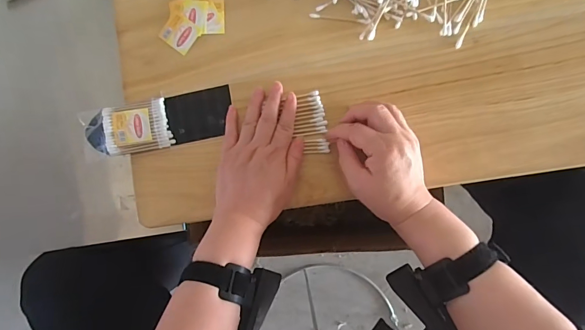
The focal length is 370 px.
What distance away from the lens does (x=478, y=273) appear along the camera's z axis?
34.8cm

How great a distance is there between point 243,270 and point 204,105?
8.14 inches

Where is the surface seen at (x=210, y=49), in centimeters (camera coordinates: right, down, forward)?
(-10.3, -14.4, 45.0)

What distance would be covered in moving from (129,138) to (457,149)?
386 mm

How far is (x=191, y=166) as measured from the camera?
1.446 feet

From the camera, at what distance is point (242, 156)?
1.355ft

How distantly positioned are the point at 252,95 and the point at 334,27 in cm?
13.0

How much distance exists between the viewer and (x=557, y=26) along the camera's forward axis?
44.9 cm

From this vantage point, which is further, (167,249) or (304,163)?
(167,249)

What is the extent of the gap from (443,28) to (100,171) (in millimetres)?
469

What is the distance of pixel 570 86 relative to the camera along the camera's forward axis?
0.442 metres

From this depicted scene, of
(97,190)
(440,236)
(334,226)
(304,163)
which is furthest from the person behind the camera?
(334,226)

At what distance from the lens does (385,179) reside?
374mm

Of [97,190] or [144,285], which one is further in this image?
[144,285]

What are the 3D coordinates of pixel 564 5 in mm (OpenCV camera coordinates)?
(316, -185, 450)

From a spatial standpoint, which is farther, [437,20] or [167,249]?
[167,249]

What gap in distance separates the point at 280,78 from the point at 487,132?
0.250 meters

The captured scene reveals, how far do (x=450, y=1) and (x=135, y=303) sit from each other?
1.964 feet

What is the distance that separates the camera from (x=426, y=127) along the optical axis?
1.458ft

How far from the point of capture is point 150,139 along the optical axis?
1.410 ft

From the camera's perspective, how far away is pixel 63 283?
0.485 metres

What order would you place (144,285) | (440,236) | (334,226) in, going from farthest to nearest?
(334,226), (144,285), (440,236)

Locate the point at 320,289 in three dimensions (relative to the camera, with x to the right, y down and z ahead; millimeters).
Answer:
(67, 311, 916)
